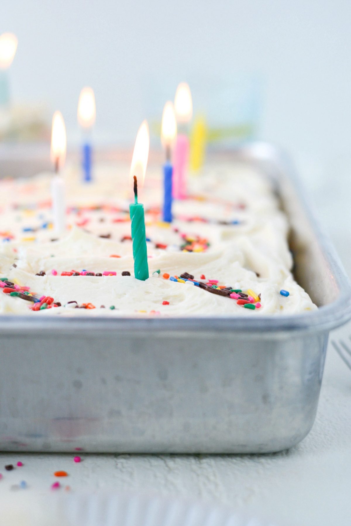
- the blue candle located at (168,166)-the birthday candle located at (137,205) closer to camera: The birthday candle
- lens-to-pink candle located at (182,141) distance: 18.6 inches
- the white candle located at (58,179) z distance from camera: 16.2 inches
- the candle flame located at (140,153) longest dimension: 1.0 inches
